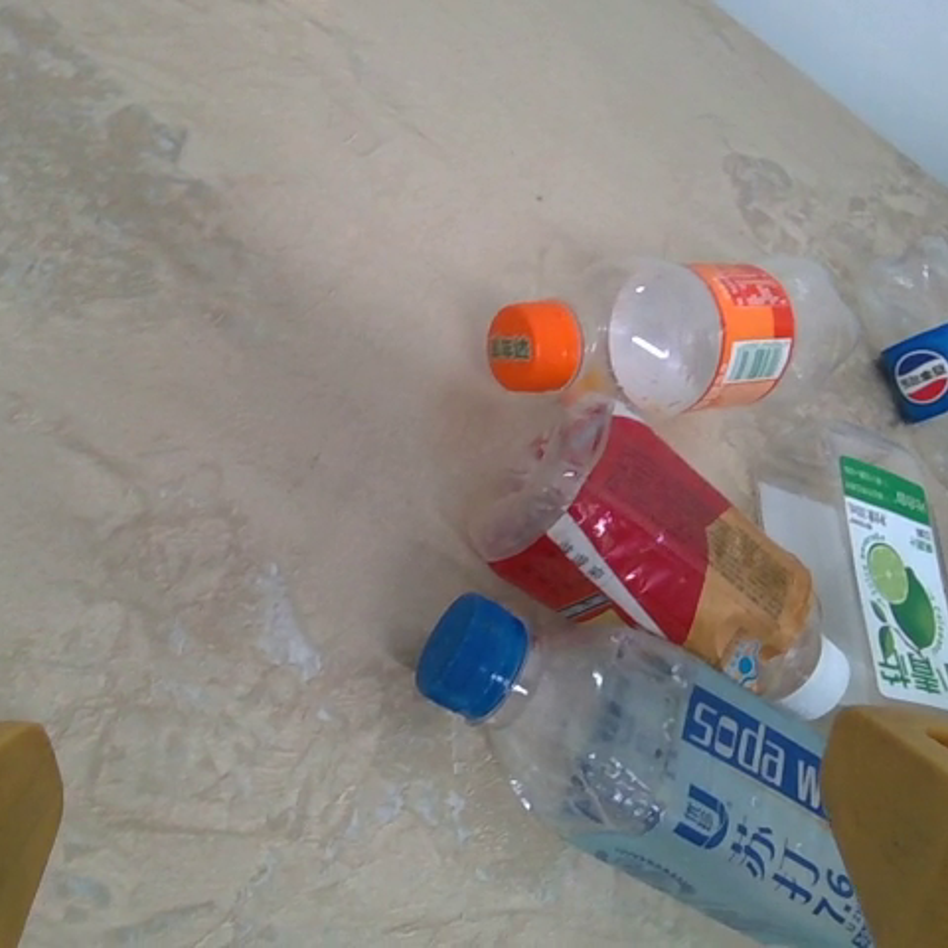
For the blue-capped bottle at (929,330) and the orange cap at (534,336) to be equally far from the camera by moving only the blue-capped bottle at (929,330), should the blue-capped bottle at (929,330) go away from the camera or toward the camera?

Toward the camera.

Looking at a see-through print of this image from behind, is the blue-capped bottle at (929,330) to the left or right of the orange cap at (534,336)?

Left.

In a depth map where nearer surfaces are rendered brighter, which of the blue-capped bottle at (929,330) or the orange cap at (534,336) would appear brighter?

The orange cap.

Starting at the orange cap at (534,336) in the picture, which direction, left or right, leads horizontally to the blue-capped bottle at (929,330)?

Right.

